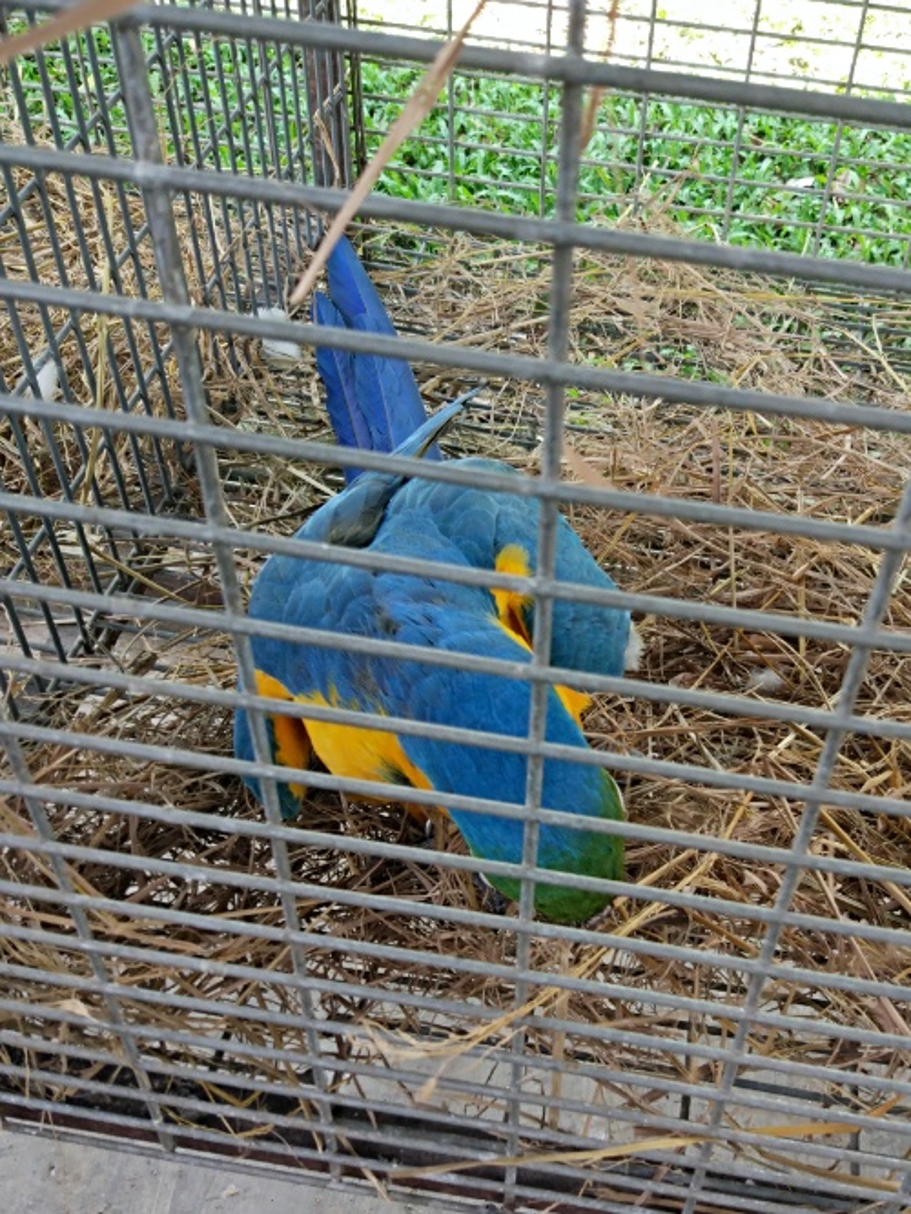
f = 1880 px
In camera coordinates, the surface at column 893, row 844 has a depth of 1.4m.
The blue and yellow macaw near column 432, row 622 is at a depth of 1.3m.
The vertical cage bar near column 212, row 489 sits 1.0m from the camera.
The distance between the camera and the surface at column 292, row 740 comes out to 1.4m.
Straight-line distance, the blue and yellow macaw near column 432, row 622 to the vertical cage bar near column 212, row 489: 0.4m.
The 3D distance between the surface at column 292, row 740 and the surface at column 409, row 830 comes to 0.1m.
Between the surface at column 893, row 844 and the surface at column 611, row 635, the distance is 0.3m.
